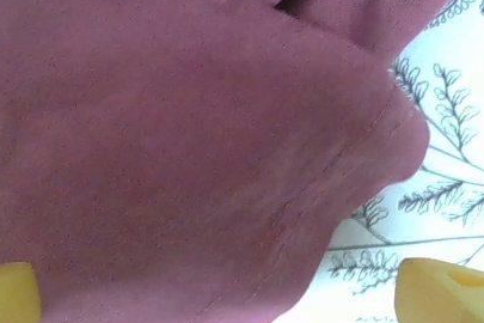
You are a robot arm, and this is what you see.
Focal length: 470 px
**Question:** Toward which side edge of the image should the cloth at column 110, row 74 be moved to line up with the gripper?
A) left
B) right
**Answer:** B

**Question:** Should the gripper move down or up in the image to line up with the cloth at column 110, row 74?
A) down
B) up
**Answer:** B

